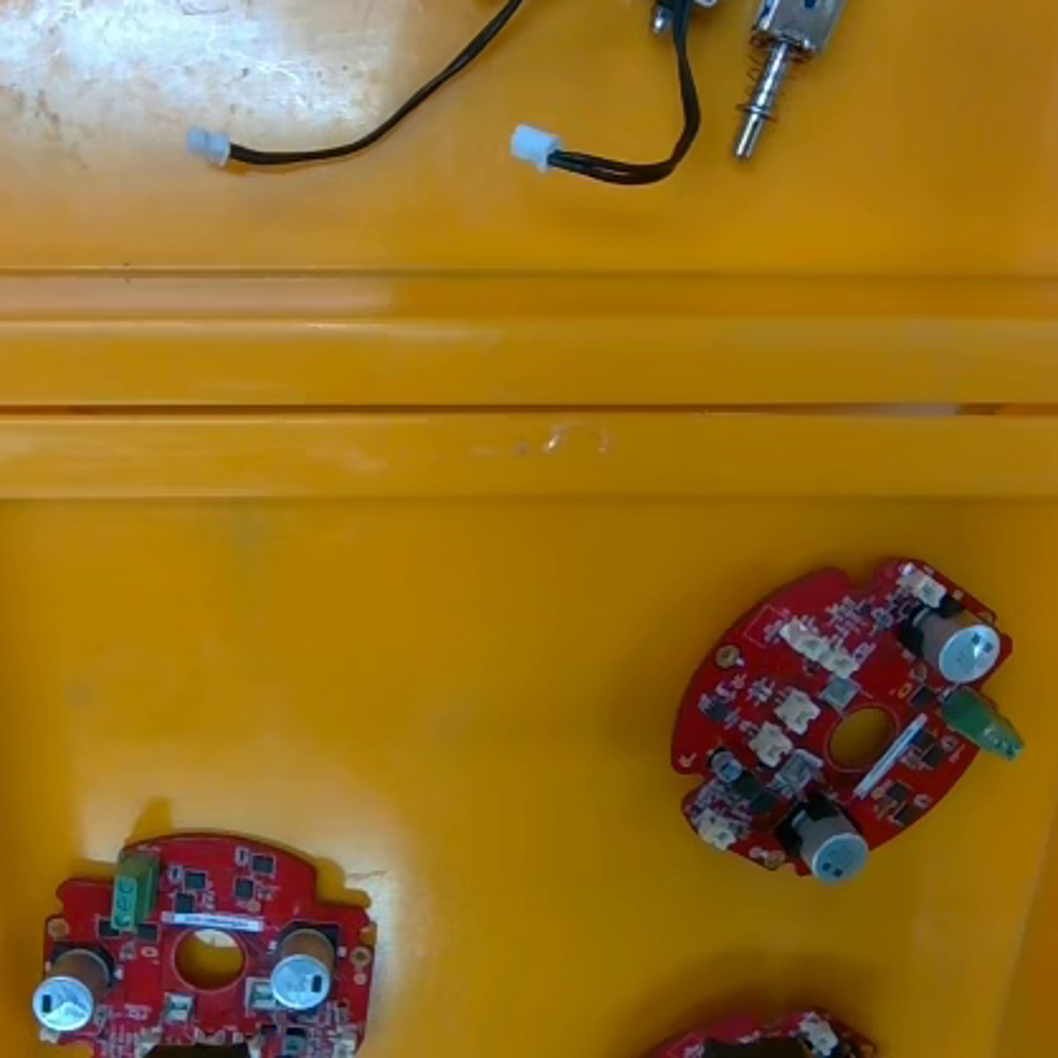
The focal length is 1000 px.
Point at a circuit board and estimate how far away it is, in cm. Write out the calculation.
Pixel: (148, 990)
Endpoints: (43, 951), (370, 990)
Size in the image = √((370 - 43)² + (990 - 951)²) = 329 px
Real size ≈ 9.2 cm
Distance from the camera = focal length · real size / size in the image = 1000 · 9.2 / 329 = 28.0 cm
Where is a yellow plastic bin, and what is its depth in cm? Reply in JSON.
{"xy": [434, 522], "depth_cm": 24.5}
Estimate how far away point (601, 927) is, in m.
0.289
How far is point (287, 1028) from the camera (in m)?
0.283
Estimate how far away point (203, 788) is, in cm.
26.8
